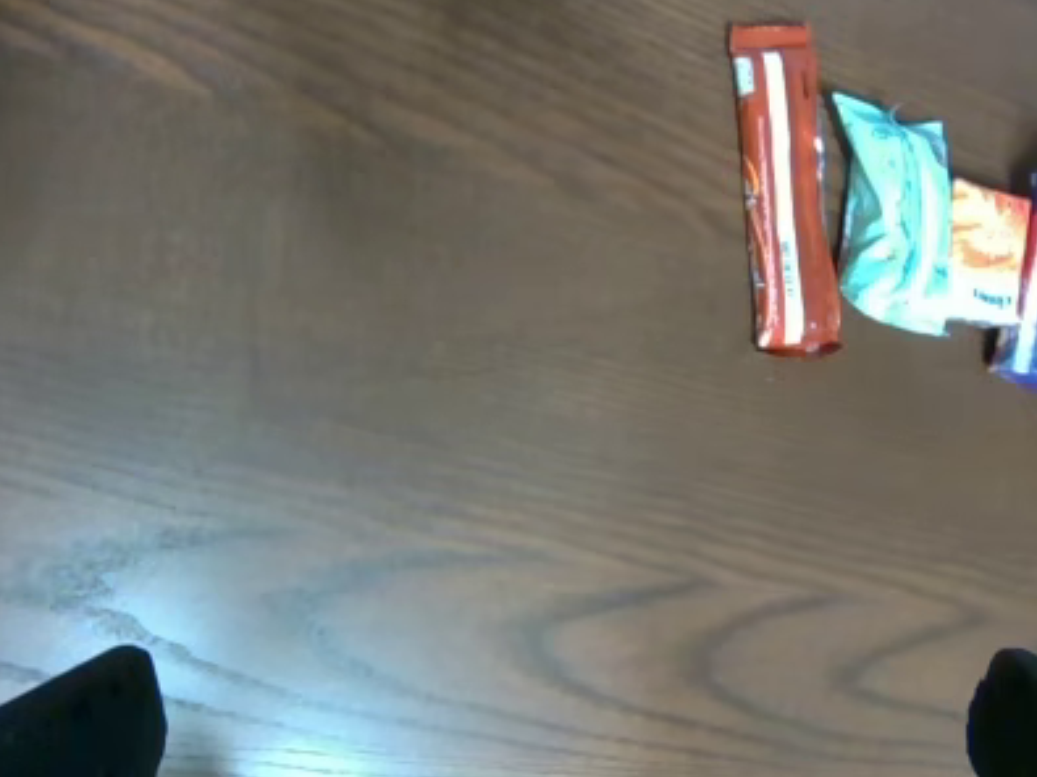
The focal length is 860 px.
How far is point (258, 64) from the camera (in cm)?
37.8
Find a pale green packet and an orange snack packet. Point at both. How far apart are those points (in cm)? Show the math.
Pale green packet: at (896, 248), depth ≈ 45.2 cm
Orange snack packet: at (796, 290), depth ≈ 44.7 cm
Gap across the image ≈ 6.0 cm
Depth gap = 45.2 - 44.7 = 0.5 cm
Total distance = sqrt(gap across the image^2 + depth gap^2) = sqrt(6.0^2 + 0.5^2) = 6.0 cm
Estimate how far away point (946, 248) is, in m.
0.463
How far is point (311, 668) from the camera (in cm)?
38.8
